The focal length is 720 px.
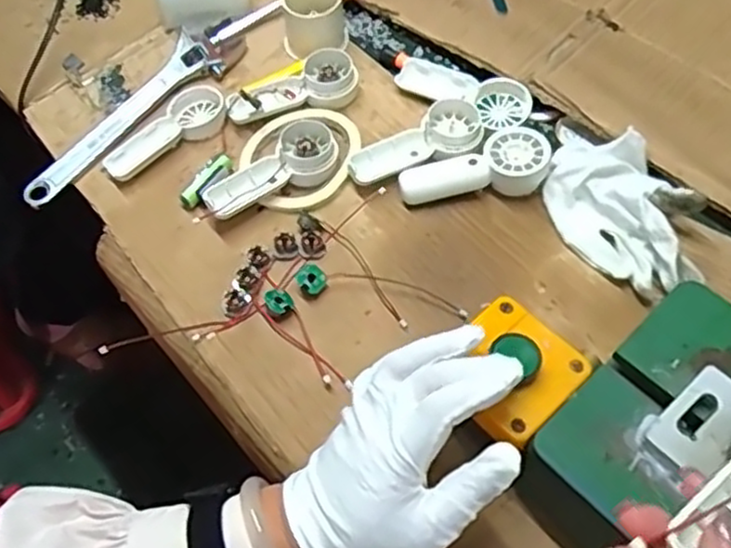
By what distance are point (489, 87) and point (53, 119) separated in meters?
0.37

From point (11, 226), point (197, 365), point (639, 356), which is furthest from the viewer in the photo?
point (11, 226)

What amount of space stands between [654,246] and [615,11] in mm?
261

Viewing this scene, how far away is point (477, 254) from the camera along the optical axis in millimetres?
525

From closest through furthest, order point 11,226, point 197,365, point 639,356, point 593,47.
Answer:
point 639,356, point 197,365, point 593,47, point 11,226

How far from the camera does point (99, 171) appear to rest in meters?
0.56

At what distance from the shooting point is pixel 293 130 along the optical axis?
56.6cm

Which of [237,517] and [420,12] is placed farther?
[420,12]

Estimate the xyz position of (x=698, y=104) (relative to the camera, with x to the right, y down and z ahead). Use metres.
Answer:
(0.262, -0.135, 0.584)

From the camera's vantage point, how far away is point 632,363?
42.4cm

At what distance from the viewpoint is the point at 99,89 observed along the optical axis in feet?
2.00

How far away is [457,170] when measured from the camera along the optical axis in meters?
0.54

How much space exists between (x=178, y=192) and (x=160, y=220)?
1.07 inches

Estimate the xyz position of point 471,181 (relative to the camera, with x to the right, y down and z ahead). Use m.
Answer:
(0.078, -0.069, 0.535)

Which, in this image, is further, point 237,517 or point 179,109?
point 179,109

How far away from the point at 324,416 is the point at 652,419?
19.1cm

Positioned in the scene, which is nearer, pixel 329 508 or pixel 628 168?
pixel 329 508

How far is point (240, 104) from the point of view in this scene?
0.57m

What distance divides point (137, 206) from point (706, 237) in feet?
1.39

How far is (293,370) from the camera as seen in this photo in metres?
0.48

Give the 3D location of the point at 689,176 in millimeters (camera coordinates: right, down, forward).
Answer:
(236, -72, 544)

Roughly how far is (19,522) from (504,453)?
0.27 metres

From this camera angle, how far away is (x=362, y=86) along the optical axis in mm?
602
